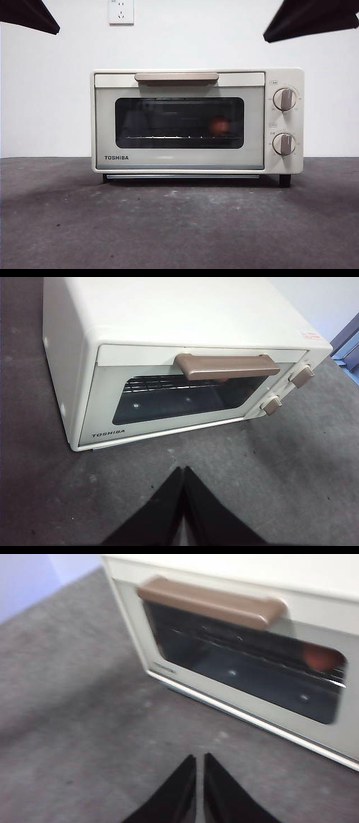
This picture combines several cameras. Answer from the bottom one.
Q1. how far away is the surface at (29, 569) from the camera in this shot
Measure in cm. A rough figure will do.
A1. 128 cm.

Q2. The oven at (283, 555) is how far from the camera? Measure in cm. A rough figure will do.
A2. 24 cm.

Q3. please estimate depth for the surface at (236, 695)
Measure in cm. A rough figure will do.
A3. 35 cm.

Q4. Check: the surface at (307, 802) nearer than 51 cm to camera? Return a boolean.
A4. True

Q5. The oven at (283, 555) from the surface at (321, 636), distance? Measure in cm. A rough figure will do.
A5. 7 cm.

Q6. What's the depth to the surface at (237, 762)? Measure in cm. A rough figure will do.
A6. 35 cm.

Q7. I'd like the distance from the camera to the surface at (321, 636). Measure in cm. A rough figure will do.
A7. 22 cm.

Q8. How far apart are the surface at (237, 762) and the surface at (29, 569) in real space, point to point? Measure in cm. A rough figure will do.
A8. 126 cm.

